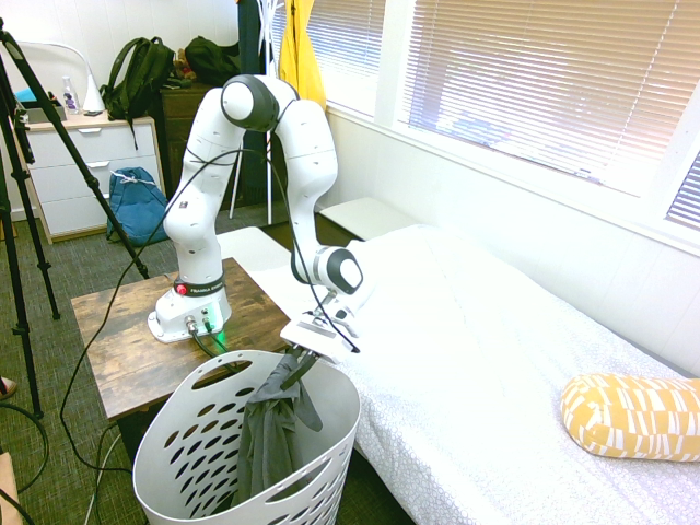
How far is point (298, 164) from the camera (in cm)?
89.3
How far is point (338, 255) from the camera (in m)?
0.953
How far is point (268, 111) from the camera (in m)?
0.855
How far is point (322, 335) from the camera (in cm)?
95.2
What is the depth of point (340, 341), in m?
0.908
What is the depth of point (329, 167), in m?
0.903
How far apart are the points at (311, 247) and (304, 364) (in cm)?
27.3
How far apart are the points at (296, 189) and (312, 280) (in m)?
0.212
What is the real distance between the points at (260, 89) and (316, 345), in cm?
53.5
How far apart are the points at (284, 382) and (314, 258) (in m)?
0.277
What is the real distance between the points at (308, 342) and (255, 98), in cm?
51.8
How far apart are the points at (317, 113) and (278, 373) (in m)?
0.562
